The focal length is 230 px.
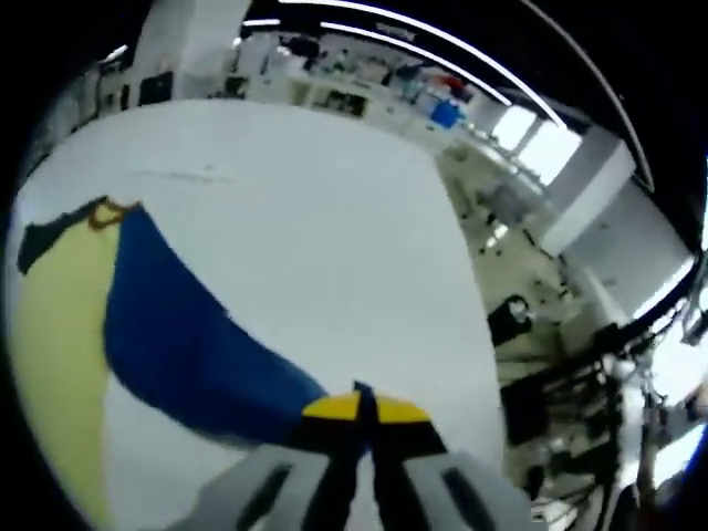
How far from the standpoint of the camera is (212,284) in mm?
202

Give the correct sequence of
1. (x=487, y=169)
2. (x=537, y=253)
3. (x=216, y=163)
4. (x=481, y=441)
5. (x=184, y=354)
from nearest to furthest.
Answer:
(x=184, y=354) < (x=481, y=441) < (x=216, y=163) < (x=487, y=169) < (x=537, y=253)

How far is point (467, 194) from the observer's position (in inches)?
105.51

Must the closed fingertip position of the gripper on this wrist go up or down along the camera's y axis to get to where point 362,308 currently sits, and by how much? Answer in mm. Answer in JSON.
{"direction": "up", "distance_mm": 32}

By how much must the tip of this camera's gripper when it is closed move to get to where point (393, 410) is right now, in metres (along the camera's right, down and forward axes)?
(0.002, 0.000, -0.035)

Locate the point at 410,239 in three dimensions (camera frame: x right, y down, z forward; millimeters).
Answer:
(75, -73, 353)

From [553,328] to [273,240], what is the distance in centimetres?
275.7

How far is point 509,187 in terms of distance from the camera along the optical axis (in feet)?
6.125

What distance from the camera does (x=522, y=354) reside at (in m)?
1.474

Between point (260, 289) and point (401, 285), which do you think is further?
point (401, 285)

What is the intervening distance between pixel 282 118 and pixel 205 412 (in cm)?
73.4

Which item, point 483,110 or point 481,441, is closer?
point 481,441

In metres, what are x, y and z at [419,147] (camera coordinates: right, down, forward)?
(0.215, -0.526, 0.748)

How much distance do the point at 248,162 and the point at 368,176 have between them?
242 millimetres

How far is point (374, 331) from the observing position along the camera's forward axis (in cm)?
23.7

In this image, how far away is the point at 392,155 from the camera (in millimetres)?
572

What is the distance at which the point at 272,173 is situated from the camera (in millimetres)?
346

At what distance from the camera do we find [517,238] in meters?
2.739

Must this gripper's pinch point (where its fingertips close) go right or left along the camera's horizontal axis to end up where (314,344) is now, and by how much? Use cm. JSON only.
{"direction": "left", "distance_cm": 5.6}

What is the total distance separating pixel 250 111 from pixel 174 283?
27.41 inches

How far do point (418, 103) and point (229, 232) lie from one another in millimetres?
2757

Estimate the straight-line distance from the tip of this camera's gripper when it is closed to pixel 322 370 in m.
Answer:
0.085

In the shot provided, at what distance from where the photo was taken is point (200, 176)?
0.286 metres

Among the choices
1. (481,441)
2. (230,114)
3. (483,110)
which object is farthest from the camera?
(483,110)

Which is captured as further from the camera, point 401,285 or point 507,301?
point 507,301

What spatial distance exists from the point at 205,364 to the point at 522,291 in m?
2.507

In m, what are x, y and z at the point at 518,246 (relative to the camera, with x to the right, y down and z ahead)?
(2.087, -0.545, 2.594)
